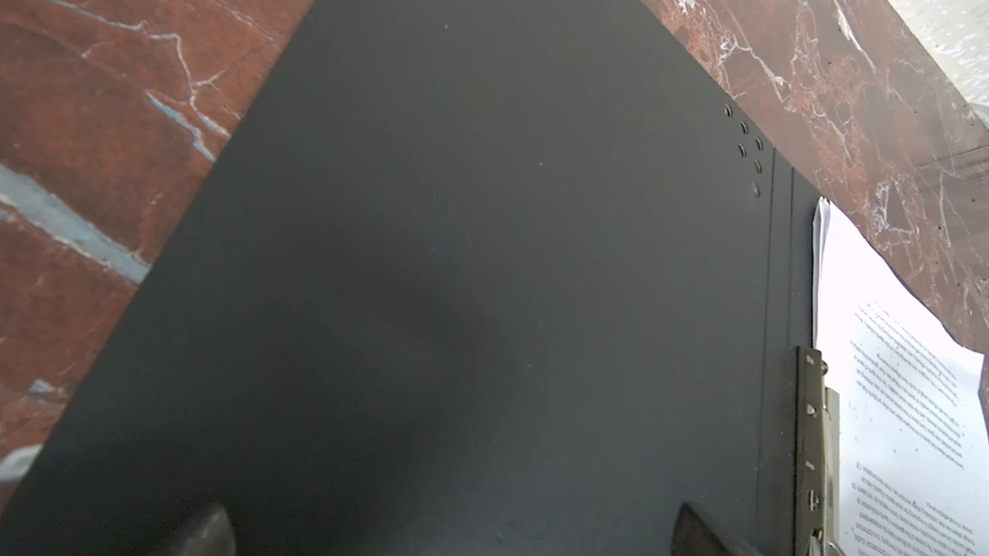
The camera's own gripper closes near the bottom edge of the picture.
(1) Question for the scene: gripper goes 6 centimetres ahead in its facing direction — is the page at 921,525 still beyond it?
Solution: Yep.
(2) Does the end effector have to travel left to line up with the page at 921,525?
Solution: Nope.
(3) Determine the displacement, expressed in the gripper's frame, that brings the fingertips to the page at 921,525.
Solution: Right 26.9 centimetres / down 14.5 centimetres / forward 10.3 centimetres.
